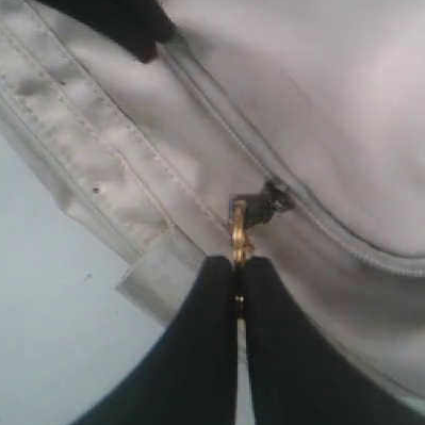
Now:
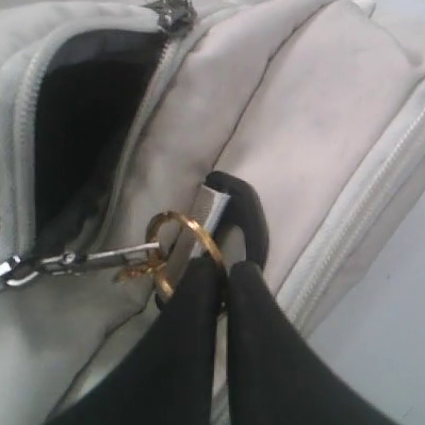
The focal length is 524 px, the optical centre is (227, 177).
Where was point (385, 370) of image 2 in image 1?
out of view
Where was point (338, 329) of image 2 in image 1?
out of view
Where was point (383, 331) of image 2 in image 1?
out of view
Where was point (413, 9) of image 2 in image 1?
out of view
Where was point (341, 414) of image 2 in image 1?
on the gripper
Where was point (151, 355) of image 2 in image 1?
on the gripper
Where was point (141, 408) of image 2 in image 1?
on the gripper
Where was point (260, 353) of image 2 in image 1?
on the gripper
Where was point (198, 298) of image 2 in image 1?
on the gripper
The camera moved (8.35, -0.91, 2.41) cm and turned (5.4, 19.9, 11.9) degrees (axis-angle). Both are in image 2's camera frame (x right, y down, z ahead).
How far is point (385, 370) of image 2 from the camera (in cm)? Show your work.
Match in image 1: out of view, so can't triangulate
Depth by eye ≈ 37.7 cm
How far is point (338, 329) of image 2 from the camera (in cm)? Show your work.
Match in image 1: out of view, so can't triangulate
Depth by eye ≈ 36.8 cm
